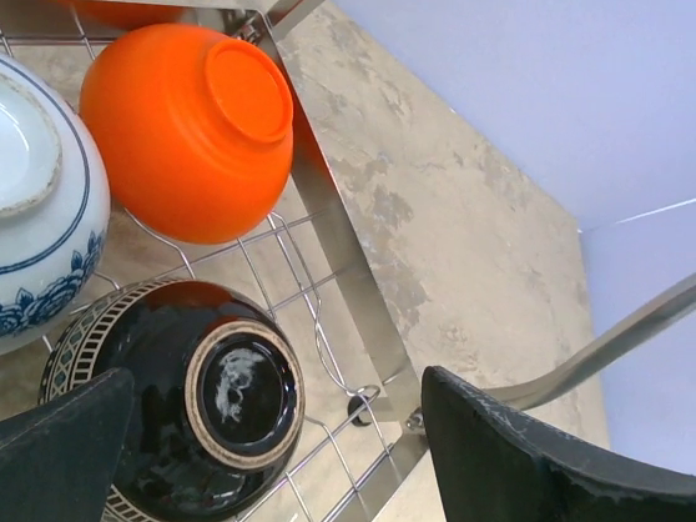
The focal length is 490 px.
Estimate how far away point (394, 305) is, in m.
0.435
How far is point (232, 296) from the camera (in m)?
0.201
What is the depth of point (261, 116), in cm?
21.9
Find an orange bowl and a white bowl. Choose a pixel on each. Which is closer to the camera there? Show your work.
Orange bowl: pixel (187, 108), depth ≈ 20.4 cm
White bowl: pixel (4, 205), depth ≈ 13.8 cm
Depths: 13.8 < 20.4
Closer to the camera: white bowl
